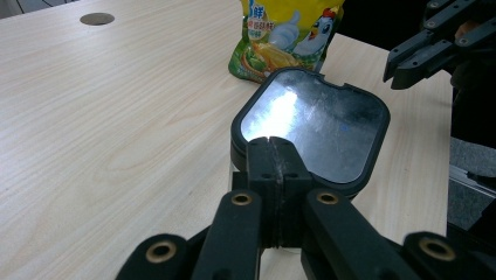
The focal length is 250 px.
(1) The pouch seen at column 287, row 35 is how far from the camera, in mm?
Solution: Roughly 261 millimetres from the viewpoint.
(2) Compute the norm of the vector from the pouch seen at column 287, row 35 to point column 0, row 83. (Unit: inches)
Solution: approx 12.2 inches
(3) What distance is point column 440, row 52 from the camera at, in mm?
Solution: It's roughly 184 millimetres from the lens.
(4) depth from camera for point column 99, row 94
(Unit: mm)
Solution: About 276 millimetres.
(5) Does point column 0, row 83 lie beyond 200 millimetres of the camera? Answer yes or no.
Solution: Yes
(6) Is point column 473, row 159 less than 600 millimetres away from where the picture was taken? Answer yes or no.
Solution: No
